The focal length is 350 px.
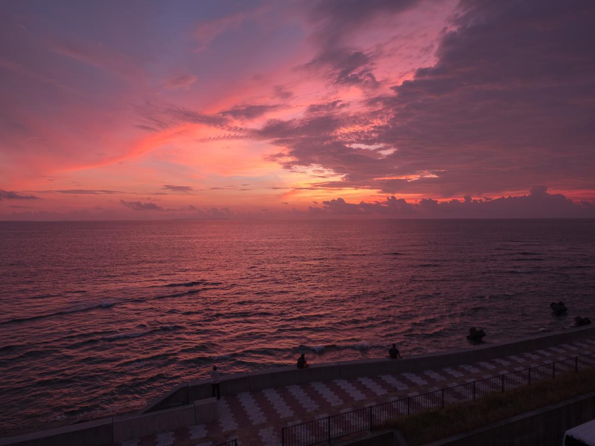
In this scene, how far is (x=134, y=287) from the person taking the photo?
194 ft

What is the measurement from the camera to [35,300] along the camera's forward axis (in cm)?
4920

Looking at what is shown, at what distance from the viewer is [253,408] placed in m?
15.8

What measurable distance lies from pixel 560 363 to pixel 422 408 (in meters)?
11.6

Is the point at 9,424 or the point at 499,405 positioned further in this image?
the point at 9,424

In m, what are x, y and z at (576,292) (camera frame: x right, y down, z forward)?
(42.02, 10.54, 53.83)

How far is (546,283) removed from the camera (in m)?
60.0

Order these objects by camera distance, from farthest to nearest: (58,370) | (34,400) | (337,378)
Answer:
1. (58,370)
2. (34,400)
3. (337,378)

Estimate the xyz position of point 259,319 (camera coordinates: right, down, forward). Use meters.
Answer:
(-4.57, 11.69, 42.50)

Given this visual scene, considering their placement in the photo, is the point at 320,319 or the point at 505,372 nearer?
the point at 505,372

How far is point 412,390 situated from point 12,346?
36014mm

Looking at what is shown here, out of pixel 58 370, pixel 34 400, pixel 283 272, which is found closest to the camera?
pixel 34 400

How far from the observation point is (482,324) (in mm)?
39131

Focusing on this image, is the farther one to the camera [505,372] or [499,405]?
[505,372]

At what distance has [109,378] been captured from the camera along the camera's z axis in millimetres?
26576

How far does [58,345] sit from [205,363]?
1534 centimetres

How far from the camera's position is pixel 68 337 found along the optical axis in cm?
3505

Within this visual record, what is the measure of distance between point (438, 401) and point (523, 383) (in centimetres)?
579

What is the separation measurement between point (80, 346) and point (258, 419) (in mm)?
26374

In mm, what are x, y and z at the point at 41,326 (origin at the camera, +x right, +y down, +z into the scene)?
(-28279, 11468, 38298)

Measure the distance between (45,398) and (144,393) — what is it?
655 centimetres

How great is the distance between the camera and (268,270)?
79687 millimetres

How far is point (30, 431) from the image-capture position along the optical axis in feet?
63.0
